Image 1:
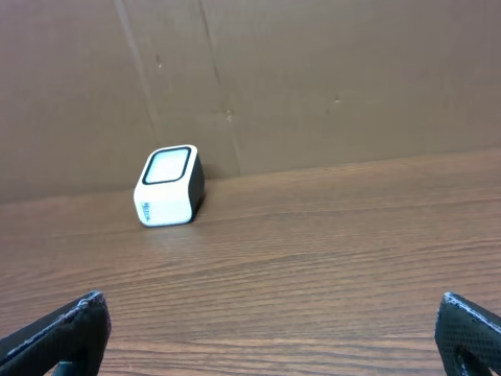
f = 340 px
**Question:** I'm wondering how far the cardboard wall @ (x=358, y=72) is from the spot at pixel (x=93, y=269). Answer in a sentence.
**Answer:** It comes to 50.0 centimetres.

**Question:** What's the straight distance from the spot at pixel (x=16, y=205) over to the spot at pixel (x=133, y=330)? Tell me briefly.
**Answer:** Around 58.6 centimetres, point to point.

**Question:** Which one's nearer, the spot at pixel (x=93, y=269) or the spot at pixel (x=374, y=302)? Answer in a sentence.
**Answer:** The spot at pixel (x=374, y=302) is closer.

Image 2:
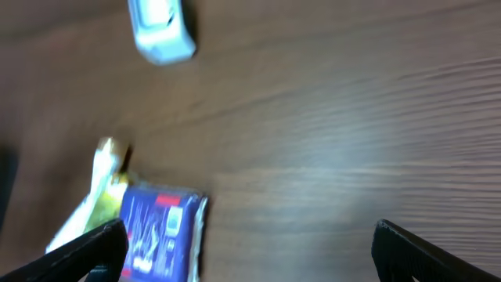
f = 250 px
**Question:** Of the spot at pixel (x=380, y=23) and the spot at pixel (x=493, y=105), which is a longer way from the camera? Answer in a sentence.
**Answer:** My answer is the spot at pixel (x=380, y=23).

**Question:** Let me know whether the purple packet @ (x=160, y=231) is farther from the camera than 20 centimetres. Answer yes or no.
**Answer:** Yes

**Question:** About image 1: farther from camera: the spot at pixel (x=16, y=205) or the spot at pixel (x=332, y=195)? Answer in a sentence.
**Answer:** The spot at pixel (x=16, y=205) is deeper.

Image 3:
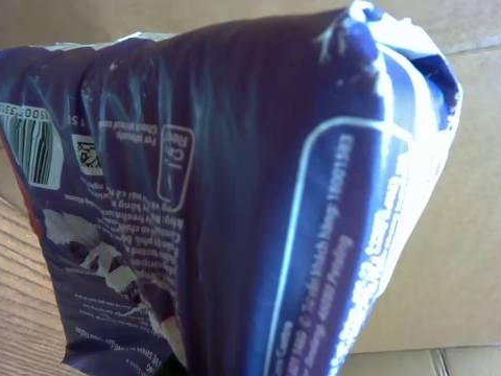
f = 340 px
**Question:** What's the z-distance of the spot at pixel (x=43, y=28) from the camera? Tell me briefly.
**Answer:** 16.8 centimetres or so.

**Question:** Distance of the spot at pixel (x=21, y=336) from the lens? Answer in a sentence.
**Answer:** It's about 23.2 centimetres away.

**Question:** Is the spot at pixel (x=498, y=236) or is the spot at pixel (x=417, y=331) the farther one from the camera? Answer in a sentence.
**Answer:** My answer is the spot at pixel (x=417, y=331).

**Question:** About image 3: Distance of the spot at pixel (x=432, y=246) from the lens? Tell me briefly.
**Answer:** About 35.9 centimetres.

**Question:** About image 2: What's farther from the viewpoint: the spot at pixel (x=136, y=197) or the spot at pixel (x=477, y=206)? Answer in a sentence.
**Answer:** That would be the spot at pixel (x=136, y=197).

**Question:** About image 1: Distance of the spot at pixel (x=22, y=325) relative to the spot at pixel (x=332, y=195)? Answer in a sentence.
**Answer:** That's roughly 43.3 centimetres.

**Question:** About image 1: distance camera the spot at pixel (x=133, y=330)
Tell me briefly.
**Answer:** 35.6 centimetres.

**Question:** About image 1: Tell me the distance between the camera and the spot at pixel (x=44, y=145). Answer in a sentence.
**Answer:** I'd estimate 72.9 centimetres.

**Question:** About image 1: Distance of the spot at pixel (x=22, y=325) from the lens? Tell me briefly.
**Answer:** About 40.1 centimetres from the camera.

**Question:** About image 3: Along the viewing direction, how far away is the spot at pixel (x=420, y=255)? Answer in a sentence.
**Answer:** That's 37.6 centimetres.

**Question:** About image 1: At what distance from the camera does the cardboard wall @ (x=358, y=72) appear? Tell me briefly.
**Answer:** Estimated at 54.6 centimetres.

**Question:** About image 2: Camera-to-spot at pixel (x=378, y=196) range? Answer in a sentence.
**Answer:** The depth is 31.9 centimetres.

